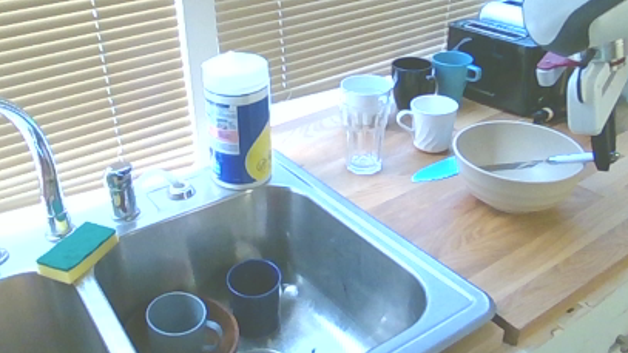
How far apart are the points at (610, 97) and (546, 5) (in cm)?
22.5
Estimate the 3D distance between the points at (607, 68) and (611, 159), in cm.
14.7
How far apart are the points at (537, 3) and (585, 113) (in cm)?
17.6
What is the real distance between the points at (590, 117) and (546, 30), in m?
0.159
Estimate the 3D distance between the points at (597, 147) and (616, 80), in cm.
9.5
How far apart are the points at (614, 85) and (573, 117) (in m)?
0.103
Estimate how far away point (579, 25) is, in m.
0.635
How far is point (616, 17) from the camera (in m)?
0.654
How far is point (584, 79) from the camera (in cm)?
75.4
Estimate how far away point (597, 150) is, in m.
0.850
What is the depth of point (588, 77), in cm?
75.3
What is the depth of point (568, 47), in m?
0.667
